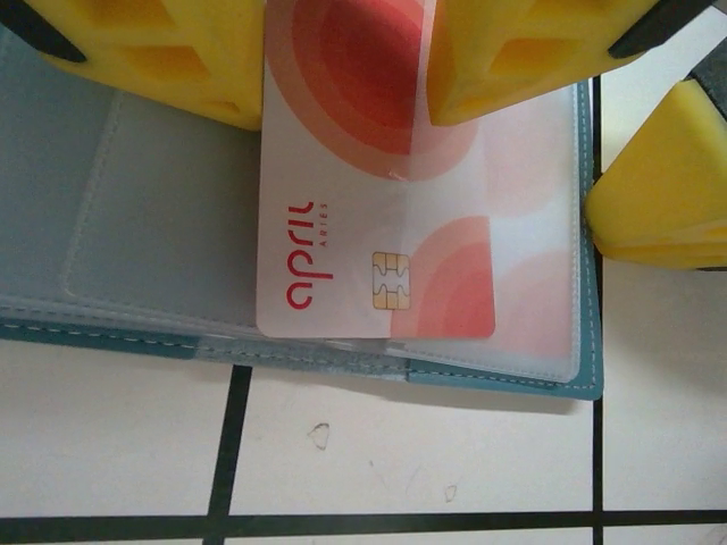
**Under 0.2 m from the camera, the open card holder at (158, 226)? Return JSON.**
{"answer": true}

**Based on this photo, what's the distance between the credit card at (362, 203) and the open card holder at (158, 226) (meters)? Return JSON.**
{"answer_m": 0.04}

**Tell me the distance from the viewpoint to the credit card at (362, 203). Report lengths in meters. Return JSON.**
{"answer_m": 0.09}

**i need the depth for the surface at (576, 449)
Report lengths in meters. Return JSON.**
{"answer_m": 0.12}

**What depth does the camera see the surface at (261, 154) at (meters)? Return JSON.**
{"answer_m": 0.08}

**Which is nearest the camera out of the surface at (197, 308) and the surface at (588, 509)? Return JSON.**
{"answer": "surface at (197, 308)"}

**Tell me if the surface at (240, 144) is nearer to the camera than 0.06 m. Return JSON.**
{"answer": false}

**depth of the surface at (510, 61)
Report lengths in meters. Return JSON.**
{"answer_m": 0.07}

